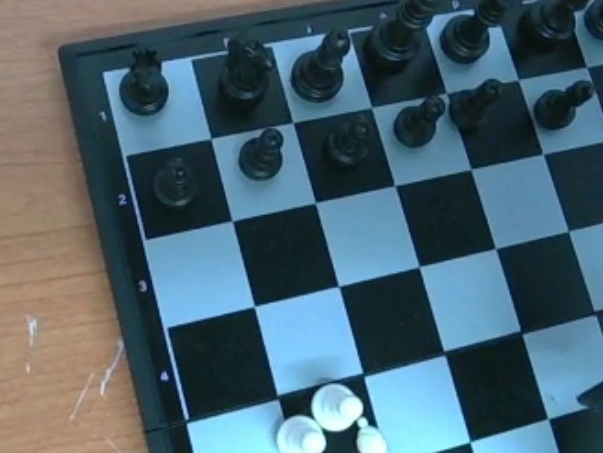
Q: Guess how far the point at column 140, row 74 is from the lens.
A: 24 cm
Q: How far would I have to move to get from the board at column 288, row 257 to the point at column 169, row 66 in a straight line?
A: 8 cm
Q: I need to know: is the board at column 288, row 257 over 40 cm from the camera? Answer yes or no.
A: No
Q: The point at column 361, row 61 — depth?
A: 28 cm
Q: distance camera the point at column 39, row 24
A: 28 cm
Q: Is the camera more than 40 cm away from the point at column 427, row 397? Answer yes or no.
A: No
